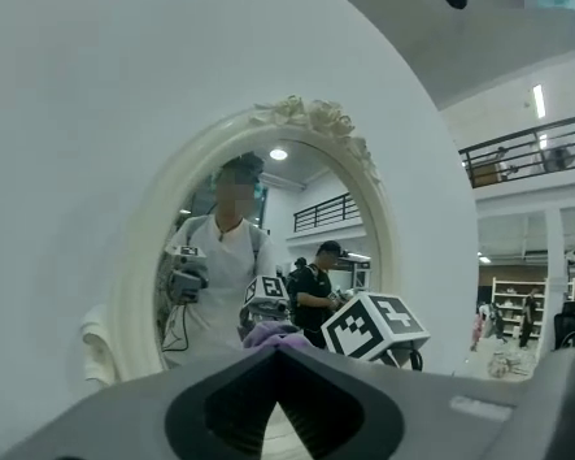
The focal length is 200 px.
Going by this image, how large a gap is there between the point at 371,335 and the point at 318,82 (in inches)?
19.62

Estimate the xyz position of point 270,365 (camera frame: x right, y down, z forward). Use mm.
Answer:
(-8, 71, 88)

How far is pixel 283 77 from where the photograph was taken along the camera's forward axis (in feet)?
1.145

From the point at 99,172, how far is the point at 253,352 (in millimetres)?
268

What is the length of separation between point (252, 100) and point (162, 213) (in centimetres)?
23.5

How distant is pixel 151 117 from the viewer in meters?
0.217

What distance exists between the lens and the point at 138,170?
20.3cm

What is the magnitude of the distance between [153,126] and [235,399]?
30.7 centimetres

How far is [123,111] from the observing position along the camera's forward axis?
197 millimetres

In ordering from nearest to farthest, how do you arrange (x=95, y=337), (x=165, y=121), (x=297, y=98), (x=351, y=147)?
(x=95, y=337) < (x=165, y=121) < (x=297, y=98) < (x=351, y=147)

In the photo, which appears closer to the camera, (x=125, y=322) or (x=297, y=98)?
(x=125, y=322)

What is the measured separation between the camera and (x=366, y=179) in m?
0.419

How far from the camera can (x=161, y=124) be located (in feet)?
0.734

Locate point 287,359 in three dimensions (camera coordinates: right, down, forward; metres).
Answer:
(0.001, 0.065, 0.087)

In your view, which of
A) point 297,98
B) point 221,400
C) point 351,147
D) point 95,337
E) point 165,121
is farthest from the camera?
point 351,147

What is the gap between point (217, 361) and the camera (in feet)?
0.252

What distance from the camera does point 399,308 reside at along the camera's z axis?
7.52 inches

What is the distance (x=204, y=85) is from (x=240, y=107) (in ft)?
0.226

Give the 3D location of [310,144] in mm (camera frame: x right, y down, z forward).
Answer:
(48, -170, 382)

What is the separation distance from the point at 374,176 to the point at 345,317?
337mm

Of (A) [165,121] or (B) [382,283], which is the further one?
(B) [382,283]

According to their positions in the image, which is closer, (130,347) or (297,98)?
(130,347)

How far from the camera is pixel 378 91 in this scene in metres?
0.572
